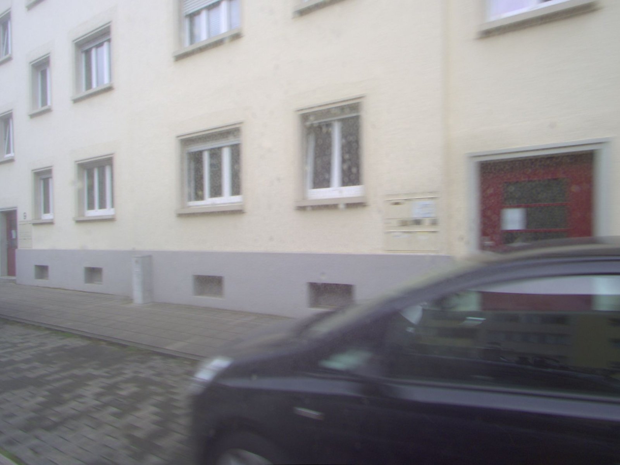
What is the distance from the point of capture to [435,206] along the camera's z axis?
520 cm

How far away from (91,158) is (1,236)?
6128 millimetres

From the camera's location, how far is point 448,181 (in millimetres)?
5183

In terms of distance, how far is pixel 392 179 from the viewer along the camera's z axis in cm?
552

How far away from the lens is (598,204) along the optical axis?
4.51 metres

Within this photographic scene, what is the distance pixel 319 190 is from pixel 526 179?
391cm

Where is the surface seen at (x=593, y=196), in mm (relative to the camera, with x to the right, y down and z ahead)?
(3388, -414, 4540)

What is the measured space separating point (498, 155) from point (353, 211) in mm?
2073

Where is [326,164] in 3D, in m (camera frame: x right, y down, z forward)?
(0.36, -1.41, 8.22)

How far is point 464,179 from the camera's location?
16.8ft

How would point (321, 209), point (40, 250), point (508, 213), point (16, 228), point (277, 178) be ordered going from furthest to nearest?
1. point (16, 228)
2. point (40, 250)
3. point (277, 178)
4. point (321, 209)
5. point (508, 213)

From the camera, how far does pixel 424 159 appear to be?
529 centimetres

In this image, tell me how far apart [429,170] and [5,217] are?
14.4 metres

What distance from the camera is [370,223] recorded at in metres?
5.67

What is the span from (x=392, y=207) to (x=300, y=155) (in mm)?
1799

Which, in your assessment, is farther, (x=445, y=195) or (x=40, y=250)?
(x=40, y=250)

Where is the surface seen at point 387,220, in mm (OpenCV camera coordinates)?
(1130, -165, 5540)

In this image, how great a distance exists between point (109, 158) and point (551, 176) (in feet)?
31.1

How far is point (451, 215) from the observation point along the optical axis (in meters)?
5.20

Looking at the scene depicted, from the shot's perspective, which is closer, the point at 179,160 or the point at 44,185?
the point at 179,160

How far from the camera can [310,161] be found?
653 centimetres

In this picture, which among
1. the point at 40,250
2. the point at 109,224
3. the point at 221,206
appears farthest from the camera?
the point at 40,250

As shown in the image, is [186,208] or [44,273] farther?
[44,273]
